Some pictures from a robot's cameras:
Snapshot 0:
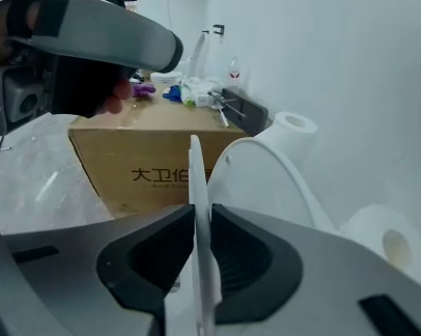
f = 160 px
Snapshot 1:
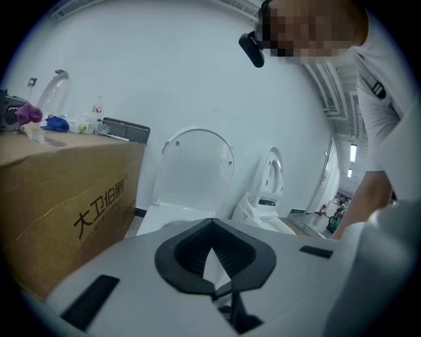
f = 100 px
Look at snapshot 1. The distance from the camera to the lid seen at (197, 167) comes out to 0.455 m.
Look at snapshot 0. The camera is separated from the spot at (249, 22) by 0.655 m.
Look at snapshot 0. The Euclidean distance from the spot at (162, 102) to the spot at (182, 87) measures 0.137 m.
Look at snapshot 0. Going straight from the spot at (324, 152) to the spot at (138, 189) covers 0.715 m.
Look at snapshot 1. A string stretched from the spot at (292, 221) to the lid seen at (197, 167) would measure 1.826 m.
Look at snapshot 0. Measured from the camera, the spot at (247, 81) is 0.809 m away.
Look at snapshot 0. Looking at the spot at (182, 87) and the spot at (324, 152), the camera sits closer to the spot at (324, 152).
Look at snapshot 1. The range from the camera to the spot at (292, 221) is 1.240 m.
